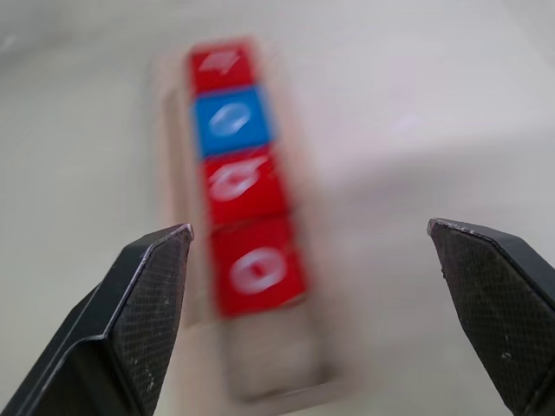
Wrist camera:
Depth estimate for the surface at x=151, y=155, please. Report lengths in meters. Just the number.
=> 0.146
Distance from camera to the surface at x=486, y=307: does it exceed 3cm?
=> Yes
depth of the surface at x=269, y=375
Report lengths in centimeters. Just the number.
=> 10.9
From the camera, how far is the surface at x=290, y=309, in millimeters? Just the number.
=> 117
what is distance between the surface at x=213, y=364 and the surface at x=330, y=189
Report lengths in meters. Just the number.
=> 0.077
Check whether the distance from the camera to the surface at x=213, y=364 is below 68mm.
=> No
